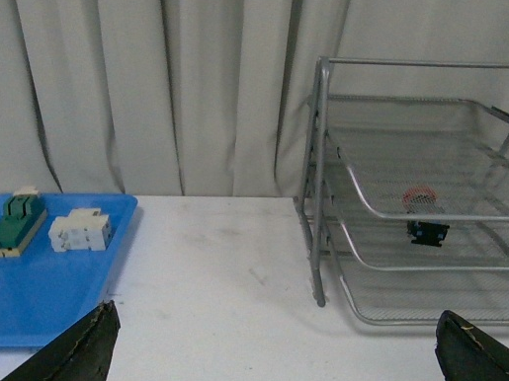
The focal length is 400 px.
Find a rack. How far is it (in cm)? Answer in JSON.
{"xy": [447, 232], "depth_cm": 62.3}
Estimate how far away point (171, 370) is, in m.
0.40
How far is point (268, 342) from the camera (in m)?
0.44
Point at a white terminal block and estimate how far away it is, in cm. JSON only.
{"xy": [82, 230], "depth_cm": 54.6}
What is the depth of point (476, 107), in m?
0.62
